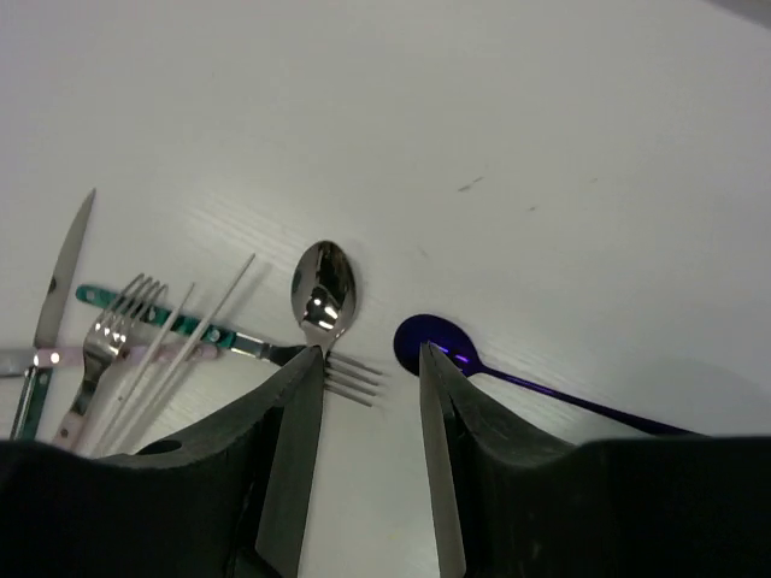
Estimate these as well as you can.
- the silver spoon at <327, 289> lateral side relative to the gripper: Left
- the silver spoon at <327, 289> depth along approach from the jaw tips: 10.4 cm
